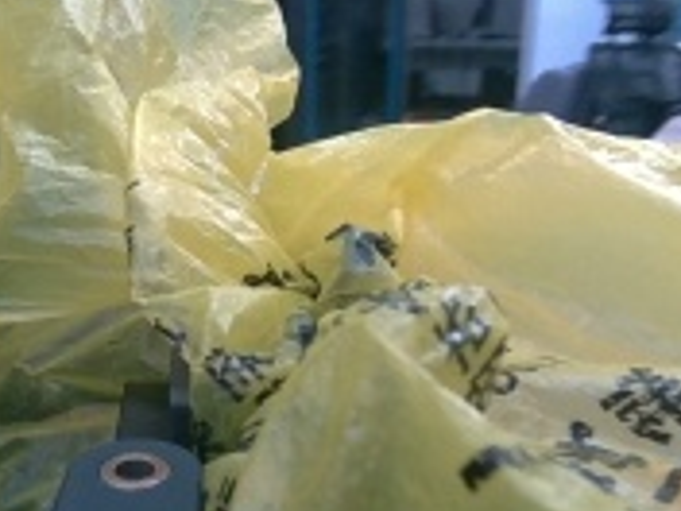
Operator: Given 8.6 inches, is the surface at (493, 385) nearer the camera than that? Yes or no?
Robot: Yes.
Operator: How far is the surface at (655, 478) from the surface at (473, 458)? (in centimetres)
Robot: That's roughly 2.2 centimetres.
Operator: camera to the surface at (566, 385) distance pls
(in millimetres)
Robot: Depth: 99 millimetres.
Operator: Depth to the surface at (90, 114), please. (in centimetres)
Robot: Its depth is about 14.9 centimetres.
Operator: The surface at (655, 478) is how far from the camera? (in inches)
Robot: Somewhere near 3.4 inches.
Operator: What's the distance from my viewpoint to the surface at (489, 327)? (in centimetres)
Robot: 10.6 centimetres.
